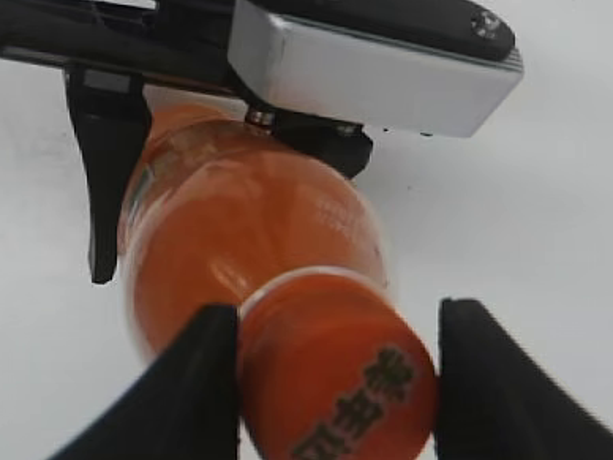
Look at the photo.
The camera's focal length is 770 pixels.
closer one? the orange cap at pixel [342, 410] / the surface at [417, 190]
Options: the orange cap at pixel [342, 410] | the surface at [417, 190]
the orange cap at pixel [342, 410]
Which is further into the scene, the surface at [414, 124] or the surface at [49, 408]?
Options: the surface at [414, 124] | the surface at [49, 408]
the surface at [49, 408]
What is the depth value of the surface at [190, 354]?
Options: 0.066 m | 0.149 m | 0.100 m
0.100 m
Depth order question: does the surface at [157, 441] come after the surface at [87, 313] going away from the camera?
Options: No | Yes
No
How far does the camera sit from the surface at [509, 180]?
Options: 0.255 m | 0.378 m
0.378 m
